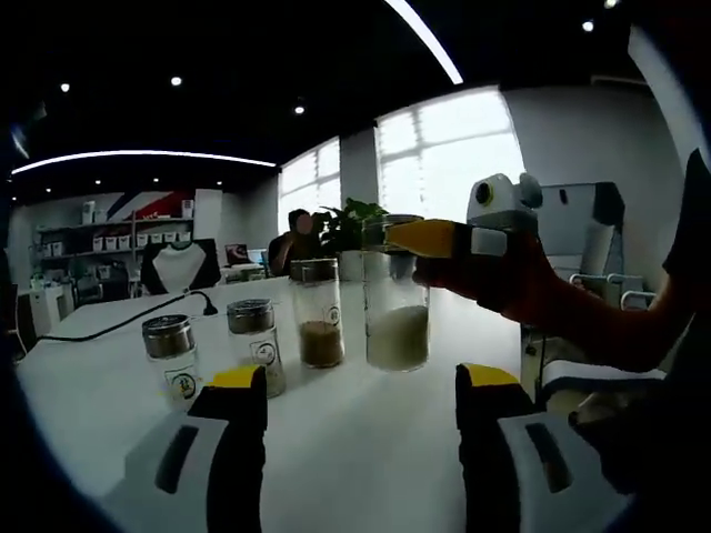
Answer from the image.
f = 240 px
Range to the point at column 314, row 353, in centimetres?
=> 24.3 centimetres
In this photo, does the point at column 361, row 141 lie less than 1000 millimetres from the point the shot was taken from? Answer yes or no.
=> no
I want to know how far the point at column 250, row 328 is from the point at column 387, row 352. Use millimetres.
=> 114 millimetres
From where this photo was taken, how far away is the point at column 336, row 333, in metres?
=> 0.249 metres
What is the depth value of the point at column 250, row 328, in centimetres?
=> 17.5 centimetres
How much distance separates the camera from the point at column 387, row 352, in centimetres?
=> 16.8 centimetres
